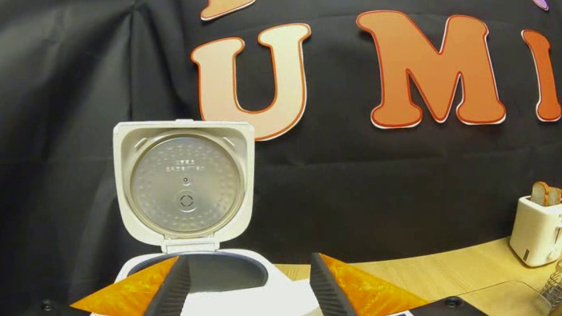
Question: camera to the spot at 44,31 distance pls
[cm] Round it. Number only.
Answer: 41

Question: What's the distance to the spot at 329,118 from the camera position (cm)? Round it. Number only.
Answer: 54

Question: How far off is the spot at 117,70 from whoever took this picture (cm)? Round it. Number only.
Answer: 69

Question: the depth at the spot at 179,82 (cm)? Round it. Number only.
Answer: 71

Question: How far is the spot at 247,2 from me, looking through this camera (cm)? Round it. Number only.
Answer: 60

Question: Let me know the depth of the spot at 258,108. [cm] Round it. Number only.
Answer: 59

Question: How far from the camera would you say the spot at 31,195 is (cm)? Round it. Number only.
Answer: 40

